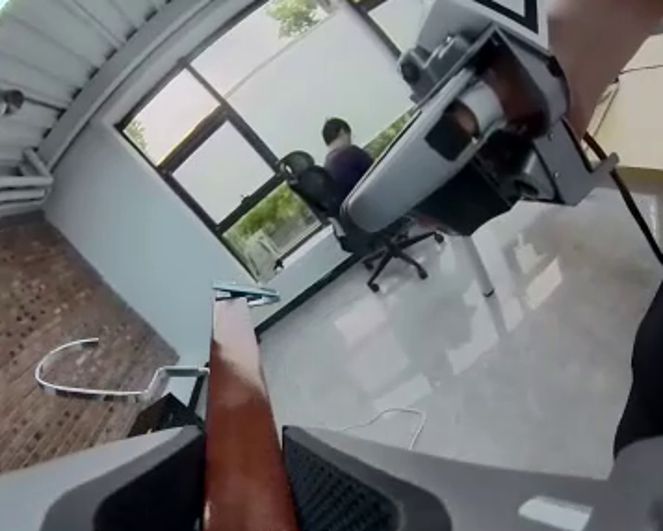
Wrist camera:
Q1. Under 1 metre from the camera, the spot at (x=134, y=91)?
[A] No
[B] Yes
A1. [A] No

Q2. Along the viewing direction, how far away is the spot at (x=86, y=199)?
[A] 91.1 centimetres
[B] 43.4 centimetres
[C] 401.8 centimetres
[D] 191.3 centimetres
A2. [D] 191.3 centimetres

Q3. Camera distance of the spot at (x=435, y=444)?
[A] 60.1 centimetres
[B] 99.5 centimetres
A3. [B] 99.5 centimetres

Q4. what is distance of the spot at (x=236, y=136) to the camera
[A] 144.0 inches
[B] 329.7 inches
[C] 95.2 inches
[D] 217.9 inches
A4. [C] 95.2 inches

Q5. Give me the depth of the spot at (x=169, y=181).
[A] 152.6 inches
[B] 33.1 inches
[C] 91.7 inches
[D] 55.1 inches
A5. [C] 91.7 inches

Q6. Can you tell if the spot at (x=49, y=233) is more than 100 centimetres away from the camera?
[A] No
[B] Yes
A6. [B] Yes

